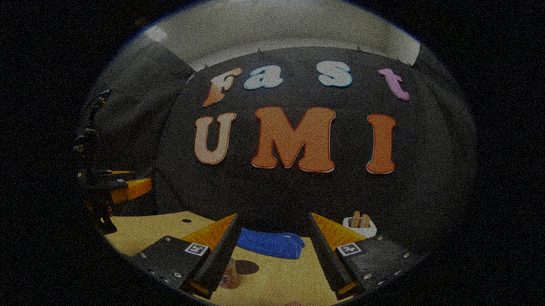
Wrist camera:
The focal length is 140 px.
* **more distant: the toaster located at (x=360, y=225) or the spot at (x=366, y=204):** the spot at (x=366, y=204)
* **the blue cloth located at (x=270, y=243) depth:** 40.4 centimeters
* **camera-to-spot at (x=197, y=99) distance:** 73.8 centimeters
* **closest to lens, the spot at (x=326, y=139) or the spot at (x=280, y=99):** the spot at (x=326, y=139)
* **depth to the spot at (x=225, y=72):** 76.5 centimeters
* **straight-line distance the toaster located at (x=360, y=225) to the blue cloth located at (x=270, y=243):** 32.3 centimeters
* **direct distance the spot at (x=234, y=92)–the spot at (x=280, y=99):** 29.1 centimeters
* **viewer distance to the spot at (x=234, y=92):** 66.6 centimeters
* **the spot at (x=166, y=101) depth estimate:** 67.7 centimeters
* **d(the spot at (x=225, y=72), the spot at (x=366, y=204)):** 121.7 centimeters
